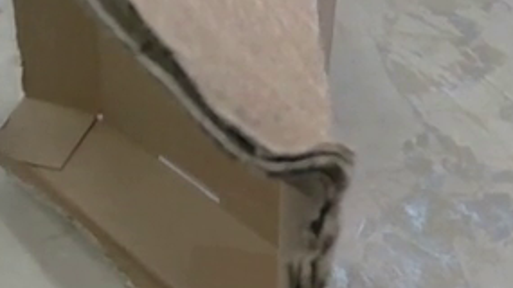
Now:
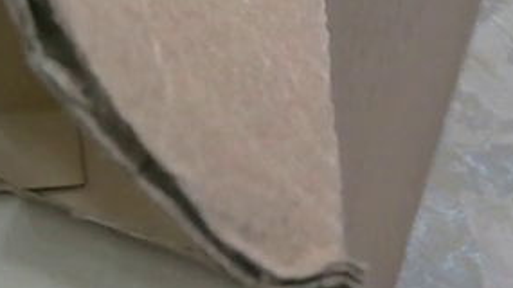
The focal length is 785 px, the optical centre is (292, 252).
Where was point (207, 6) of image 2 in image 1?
moved
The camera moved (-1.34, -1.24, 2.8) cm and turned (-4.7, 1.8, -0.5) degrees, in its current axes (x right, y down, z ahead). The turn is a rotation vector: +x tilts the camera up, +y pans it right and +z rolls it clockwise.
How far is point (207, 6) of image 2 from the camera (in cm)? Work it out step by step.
Same point in image 1: it moved, so can't triangulate
Depth by eye ~ 6.5 cm
